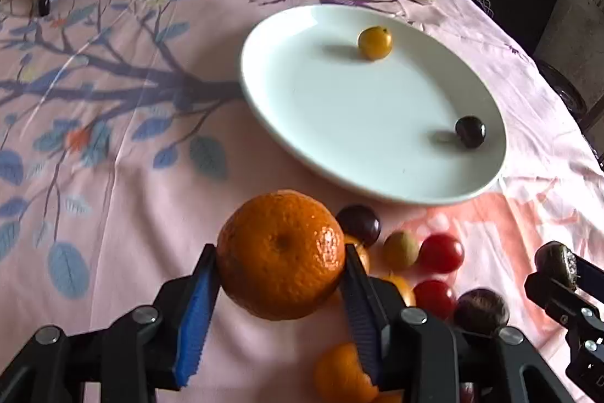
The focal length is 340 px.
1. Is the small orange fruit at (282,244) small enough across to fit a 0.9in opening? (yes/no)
no
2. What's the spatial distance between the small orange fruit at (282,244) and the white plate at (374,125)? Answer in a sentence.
The distance is about 8.1in.
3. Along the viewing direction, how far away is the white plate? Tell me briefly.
11.0in.
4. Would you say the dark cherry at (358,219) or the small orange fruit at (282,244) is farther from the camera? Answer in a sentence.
The dark cherry is farther.
